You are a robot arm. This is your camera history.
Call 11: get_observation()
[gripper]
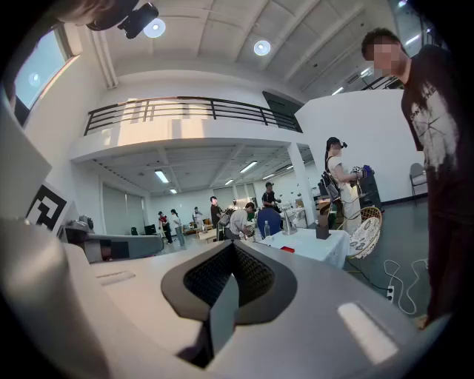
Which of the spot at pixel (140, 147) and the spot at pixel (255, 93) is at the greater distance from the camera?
spot at pixel (255, 93)
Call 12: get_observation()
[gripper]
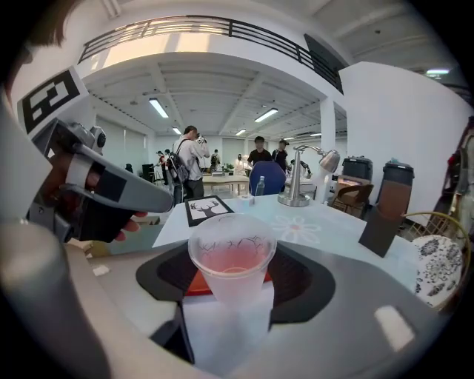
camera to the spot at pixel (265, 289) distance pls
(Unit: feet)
0.4
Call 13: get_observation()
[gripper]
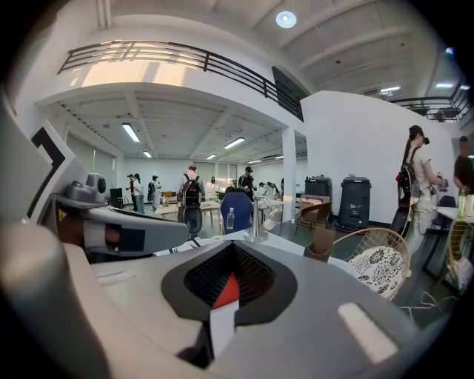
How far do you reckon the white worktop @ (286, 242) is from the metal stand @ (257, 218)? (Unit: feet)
0.7
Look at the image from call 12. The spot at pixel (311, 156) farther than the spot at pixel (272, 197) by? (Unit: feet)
12.6
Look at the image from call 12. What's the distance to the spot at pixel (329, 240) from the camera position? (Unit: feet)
0.7
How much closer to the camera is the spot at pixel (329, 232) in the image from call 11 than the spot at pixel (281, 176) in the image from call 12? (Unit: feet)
1.7
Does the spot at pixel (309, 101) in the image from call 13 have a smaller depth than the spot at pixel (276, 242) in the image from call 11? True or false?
False.
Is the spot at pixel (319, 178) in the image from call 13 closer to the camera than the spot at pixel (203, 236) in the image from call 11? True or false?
True.
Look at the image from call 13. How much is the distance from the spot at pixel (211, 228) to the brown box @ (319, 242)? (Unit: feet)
9.6
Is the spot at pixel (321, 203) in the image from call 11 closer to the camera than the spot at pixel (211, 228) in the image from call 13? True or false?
True.
